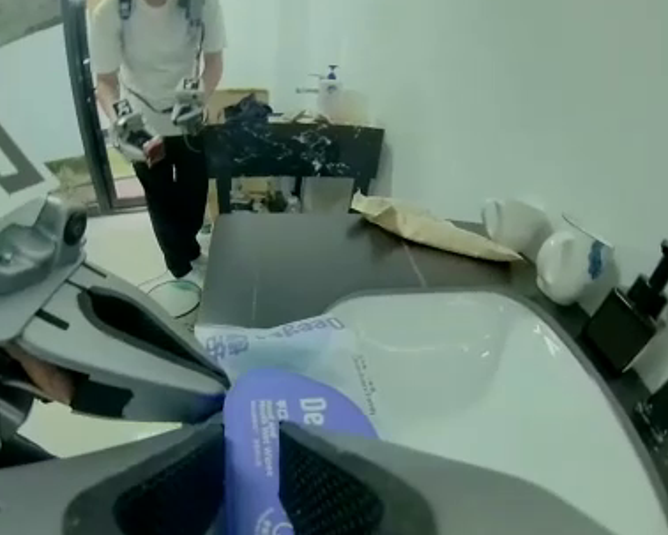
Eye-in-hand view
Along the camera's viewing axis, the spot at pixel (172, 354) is 122 millimeters out.
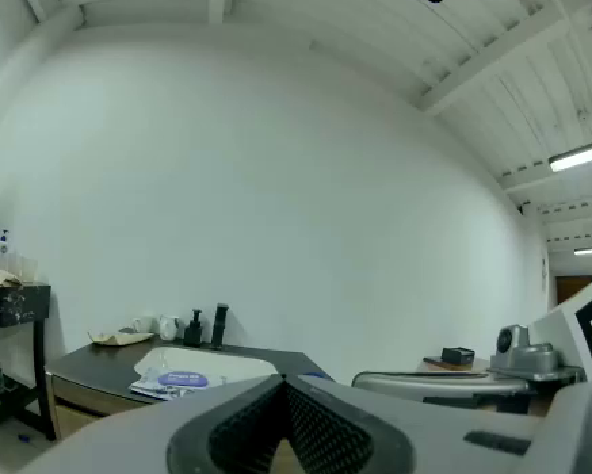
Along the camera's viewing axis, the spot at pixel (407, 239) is 1133 millimeters out.
